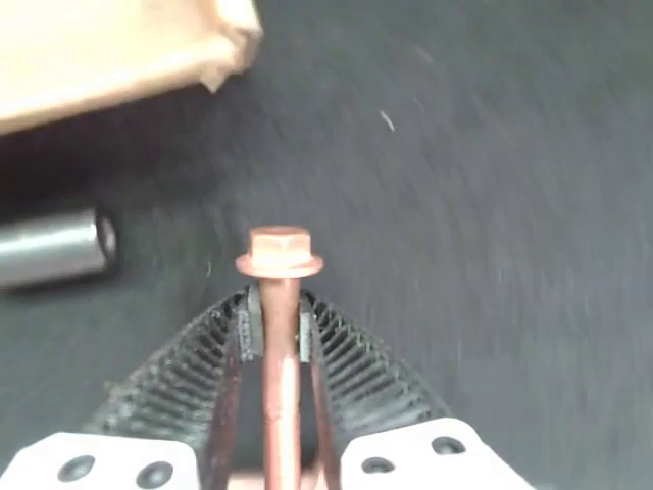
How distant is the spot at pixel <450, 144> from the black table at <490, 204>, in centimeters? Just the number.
2.2

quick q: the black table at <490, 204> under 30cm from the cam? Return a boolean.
True

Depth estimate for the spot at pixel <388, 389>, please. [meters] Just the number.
0.089

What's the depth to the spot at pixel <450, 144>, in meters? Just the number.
0.132

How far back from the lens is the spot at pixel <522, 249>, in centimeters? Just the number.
14.1

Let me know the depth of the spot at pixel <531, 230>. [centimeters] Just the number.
14.0

